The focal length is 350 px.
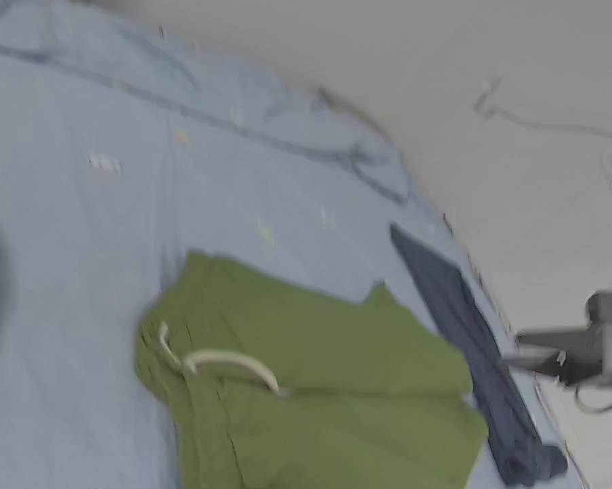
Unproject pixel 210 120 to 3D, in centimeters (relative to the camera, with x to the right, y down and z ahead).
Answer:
(-18.4, -25.2, 68.6)

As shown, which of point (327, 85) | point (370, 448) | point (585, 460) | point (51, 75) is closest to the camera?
point (370, 448)

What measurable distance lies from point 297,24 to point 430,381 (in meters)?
1.621

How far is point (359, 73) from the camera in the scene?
5.774ft

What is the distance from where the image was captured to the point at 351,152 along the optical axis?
3.233 ft

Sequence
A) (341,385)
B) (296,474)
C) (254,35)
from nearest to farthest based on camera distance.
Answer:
(296,474) → (341,385) → (254,35)

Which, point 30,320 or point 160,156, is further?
point 160,156

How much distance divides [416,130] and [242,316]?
5.276ft

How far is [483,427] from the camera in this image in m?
0.473

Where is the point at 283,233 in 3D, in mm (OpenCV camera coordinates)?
(-33, -17, 534)

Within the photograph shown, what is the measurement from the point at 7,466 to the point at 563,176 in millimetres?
1339

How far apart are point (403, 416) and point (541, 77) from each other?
4.366ft

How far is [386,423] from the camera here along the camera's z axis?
0.363 meters

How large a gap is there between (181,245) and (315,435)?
251mm

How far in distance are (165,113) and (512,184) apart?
3.514 ft

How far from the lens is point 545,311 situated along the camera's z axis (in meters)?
0.897

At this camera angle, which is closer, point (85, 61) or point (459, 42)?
point (85, 61)

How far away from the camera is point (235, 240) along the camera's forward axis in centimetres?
45.2

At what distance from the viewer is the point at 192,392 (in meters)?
0.227

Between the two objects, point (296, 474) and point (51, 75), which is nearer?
point (296, 474)

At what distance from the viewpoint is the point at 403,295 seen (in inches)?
25.37

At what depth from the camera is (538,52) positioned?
1.162 m

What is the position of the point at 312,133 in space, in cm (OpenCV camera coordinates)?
(1.8, -27.3, 86.6)
